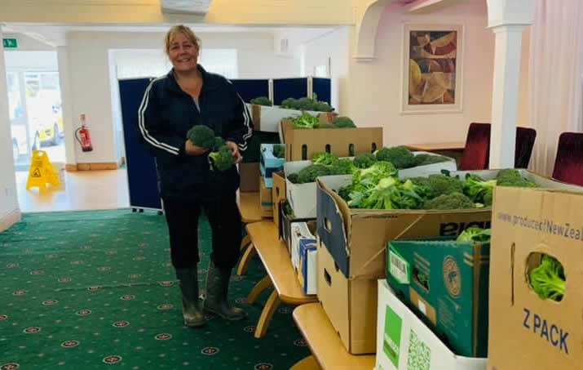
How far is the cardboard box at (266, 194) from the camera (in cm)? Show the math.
Edge pixels: (262, 176), (262, 217)
Real span ≈ 21.5 cm
Span in the image = 217 − 176 = 41 px
Focal length ≈ 540 px
Depth = focal length × real span / span in the image = 540 × 21.5 / 41 = 283.2 cm
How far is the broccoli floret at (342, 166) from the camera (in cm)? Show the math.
Edge pixels: (330, 167), (354, 166)
Real span ≈ 10.0 cm
Span in the image = √((354 − 330)² + (167 − 166)²) = 24 px
Depth = focal length × real span / span in the image = 540 × 10.0 / 24 = 225.0 cm
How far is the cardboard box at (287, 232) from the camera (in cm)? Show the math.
Edge pixels: (289, 204), (290, 255)
Real span ≈ 21.3 cm
Span in the image = √((290 − 289)² + (255 − 204)²) = 51 px
Depth = focal length × real span / span in the image = 540 × 21.3 / 51 = 225.5 cm
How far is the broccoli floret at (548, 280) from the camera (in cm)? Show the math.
Edge pixels: (545, 253), (545, 299)
Real span ≈ 6.6 cm
Span in the image = 299 − 253 = 46 px
Depth = focal length × real span / span in the image = 540 × 6.6 / 46 = 77.5 cm
